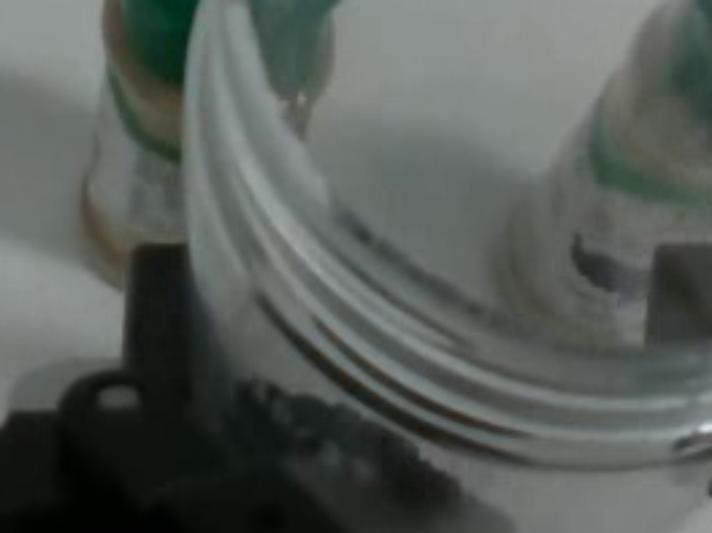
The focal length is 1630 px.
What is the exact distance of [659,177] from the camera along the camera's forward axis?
285 millimetres

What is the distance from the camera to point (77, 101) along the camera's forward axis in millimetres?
341

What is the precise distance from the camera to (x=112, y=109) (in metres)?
0.277

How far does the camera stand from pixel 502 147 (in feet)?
1.155

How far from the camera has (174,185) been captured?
285mm

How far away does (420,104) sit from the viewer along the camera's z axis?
13.80 inches

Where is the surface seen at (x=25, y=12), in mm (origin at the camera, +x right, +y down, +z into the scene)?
(-71, -55, 347)

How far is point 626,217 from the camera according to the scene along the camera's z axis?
0.975ft

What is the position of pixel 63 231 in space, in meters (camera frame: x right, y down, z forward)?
(-0.059, -0.007, 0.328)

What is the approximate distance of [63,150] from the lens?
1.100 feet

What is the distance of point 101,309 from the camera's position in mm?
323
